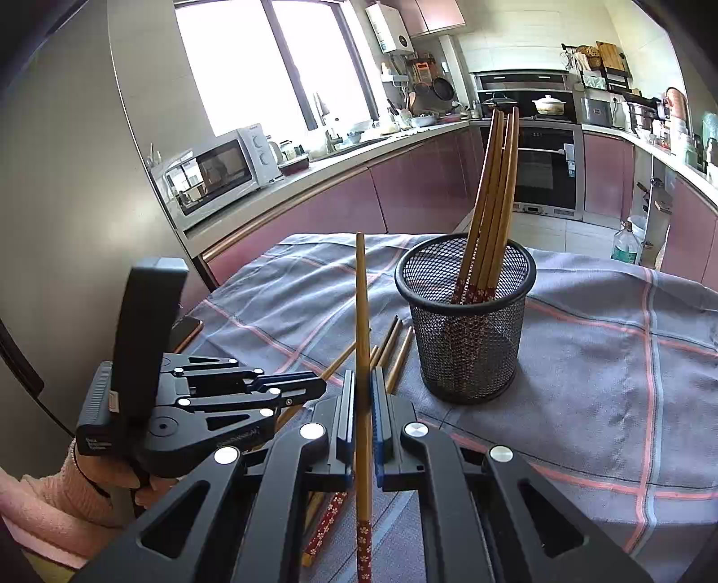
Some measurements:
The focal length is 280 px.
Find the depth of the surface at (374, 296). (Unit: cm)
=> That's 31.7 centimeters.
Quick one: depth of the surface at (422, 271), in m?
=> The depth is 0.197 meters.
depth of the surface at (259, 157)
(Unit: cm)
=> 81.8 centimeters.
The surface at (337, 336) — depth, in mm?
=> About 285 millimeters.
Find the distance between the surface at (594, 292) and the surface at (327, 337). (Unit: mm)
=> Straight line: 287 millimeters.
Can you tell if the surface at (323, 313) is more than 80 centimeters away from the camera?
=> no
